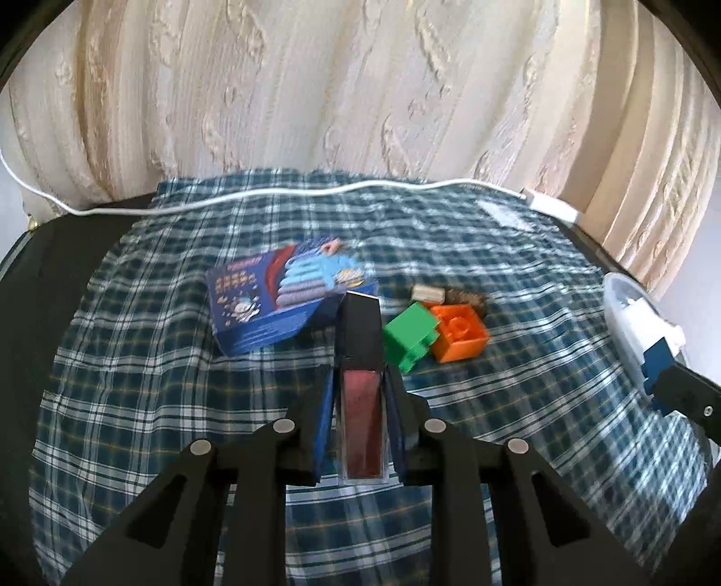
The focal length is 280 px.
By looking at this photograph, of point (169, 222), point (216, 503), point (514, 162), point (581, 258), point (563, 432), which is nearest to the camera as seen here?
point (216, 503)

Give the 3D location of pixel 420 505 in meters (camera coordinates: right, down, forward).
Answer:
(0.031, 0.099, 0.105)

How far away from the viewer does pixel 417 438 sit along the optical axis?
0.074m

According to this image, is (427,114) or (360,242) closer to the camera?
(360,242)

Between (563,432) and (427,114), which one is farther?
(427,114)

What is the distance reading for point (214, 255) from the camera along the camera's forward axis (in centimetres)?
21.5

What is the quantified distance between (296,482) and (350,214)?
0.876ft

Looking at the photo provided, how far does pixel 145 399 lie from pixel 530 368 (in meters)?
0.258

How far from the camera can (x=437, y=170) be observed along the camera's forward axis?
1.316ft

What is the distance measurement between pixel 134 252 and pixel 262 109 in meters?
0.230

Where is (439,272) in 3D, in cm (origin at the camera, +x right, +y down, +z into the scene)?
(7.5, -2.6, 23.7)

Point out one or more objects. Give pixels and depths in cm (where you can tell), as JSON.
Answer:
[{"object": "orange block", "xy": [460, 331], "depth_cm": 16.3}, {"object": "green block", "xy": [410, 331], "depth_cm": 14.7}, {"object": "lip gloss tube", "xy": [362, 406], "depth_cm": 10.6}, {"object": "blue carton", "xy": [289, 311], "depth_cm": 14.8}, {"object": "white cable", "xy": [316, 192]}]

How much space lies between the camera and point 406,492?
111 mm

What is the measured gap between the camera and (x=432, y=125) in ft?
1.106

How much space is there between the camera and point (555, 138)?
1.171 feet

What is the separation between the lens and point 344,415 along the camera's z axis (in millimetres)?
104

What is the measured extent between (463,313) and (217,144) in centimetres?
36.1

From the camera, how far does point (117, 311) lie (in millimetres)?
154
